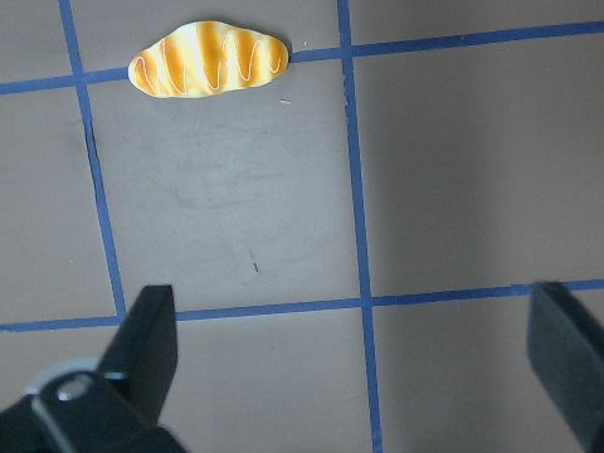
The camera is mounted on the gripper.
Hey, how wide's the loaf at (209, 61)? Round it. Use a full sentence. -> Measured across, the loaf at (209, 61) comes to 0.06 m.
How long does the loaf at (209, 61) measure from end to end? Round it. Use a full sentence. -> The object referred to as the loaf at (209, 61) is roughly 0.14 m long.
